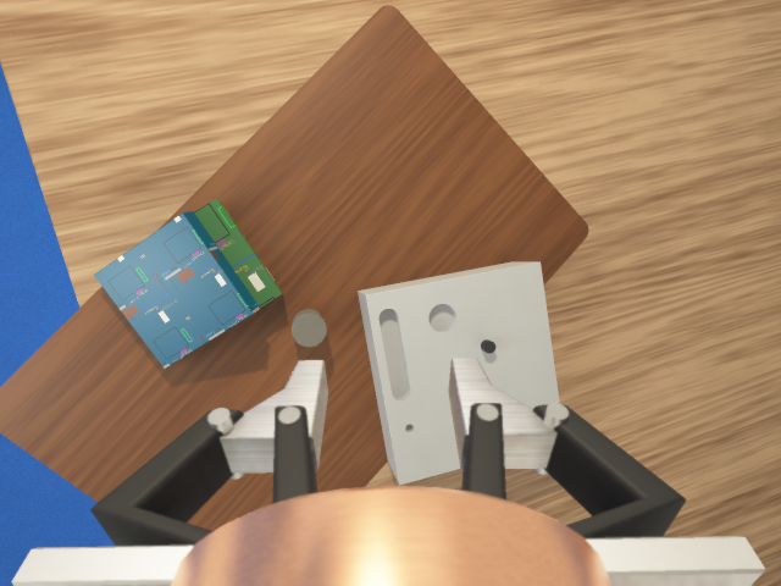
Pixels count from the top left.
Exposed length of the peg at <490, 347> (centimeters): 0.8 cm
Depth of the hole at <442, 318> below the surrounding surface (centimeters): 0.7 cm
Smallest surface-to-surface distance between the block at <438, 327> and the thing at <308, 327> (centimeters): 3.6 cm
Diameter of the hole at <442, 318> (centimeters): 2.5 cm
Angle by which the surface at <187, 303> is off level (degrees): 18 degrees
